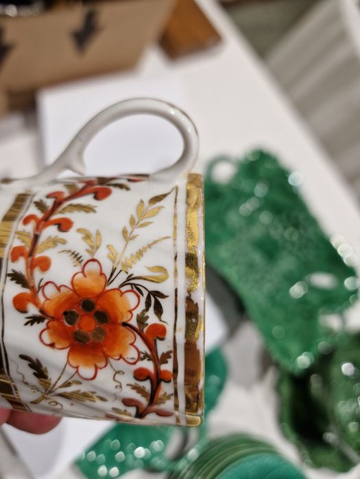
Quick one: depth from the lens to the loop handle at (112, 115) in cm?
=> 18.0 centimeters
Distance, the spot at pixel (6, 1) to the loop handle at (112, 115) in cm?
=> 10.4 centimeters
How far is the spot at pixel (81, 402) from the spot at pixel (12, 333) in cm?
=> 2.5 centimeters
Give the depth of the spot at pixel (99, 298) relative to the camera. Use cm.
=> 17.0 centimeters
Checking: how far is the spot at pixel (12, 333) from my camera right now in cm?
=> 17.0 centimeters
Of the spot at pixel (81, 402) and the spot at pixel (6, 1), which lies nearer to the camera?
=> the spot at pixel (81, 402)
